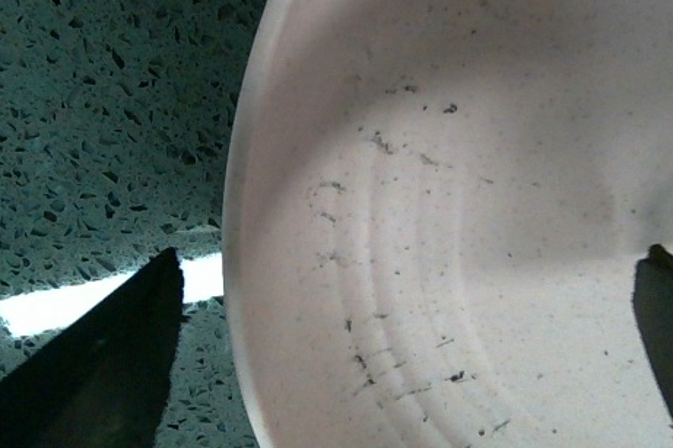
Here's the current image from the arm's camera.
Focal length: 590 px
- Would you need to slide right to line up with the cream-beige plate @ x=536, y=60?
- Yes
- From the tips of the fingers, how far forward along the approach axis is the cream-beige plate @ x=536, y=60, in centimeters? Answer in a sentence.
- Ignoring sideways offset, the cream-beige plate @ x=536, y=60 is ahead of the fingertips along the tool axis by 1.7 centimeters.
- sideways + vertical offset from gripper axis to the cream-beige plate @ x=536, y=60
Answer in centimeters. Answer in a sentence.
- The alignment correction needed for the cream-beige plate @ x=536, y=60 in the tool frame is 2.3 centimeters to the right and 3.2 centimeters up.
